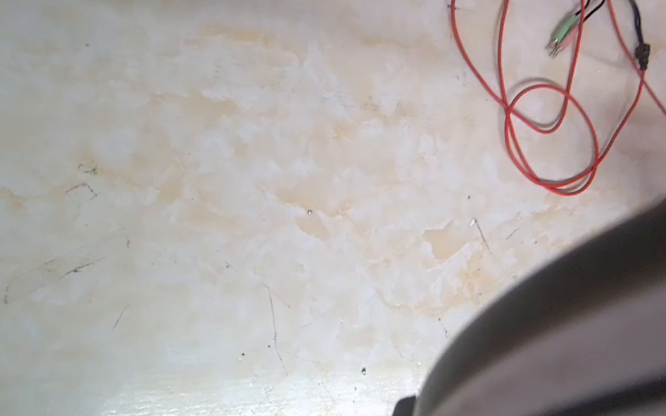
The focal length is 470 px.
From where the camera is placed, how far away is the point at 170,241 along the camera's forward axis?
35.3 centimetres

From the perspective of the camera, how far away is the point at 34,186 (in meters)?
0.334

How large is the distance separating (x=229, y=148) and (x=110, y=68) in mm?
86

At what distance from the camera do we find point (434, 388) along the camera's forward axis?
3.20 inches

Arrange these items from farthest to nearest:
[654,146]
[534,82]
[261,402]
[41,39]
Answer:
[654,146] → [534,82] → [261,402] → [41,39]

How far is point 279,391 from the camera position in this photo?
1.233 feet

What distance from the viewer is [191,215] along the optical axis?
355 millimetres

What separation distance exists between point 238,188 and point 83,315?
0.116 meters

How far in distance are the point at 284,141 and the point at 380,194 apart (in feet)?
0.278

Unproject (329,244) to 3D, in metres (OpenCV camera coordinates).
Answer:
(0.001, 0.024, 0.378)

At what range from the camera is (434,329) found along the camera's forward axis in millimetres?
402

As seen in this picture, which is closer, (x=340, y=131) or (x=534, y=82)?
(x=340, y=131)

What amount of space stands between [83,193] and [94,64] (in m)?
0.077

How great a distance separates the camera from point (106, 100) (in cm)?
33.9

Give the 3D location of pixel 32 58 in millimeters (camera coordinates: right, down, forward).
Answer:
(-179, -89, 329)

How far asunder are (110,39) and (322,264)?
20.2cm

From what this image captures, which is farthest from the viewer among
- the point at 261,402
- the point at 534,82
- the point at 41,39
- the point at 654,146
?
the point at 654,146

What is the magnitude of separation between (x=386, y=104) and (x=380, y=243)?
0.106 metres

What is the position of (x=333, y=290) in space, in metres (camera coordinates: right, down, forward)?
(0.004, 0.057, 0.381)

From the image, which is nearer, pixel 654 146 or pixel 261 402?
pixel 261 402

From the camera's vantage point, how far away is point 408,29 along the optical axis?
0.384 m

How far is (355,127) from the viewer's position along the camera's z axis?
1.239 ft

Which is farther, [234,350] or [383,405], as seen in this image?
[383,405]
